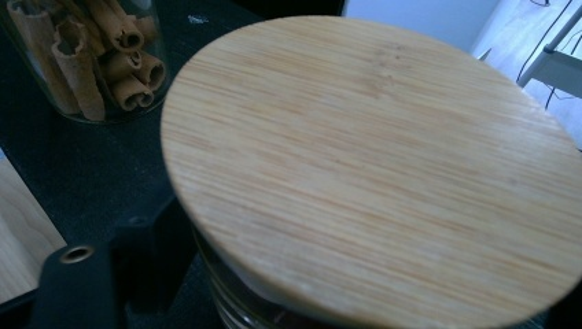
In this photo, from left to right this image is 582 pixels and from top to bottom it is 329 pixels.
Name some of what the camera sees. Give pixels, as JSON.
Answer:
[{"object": "bamboo lid", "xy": [383, 170]}]

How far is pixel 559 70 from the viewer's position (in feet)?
4.300

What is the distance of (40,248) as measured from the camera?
30.9 centimetres

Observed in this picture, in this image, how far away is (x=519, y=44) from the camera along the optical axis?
2.187 metres
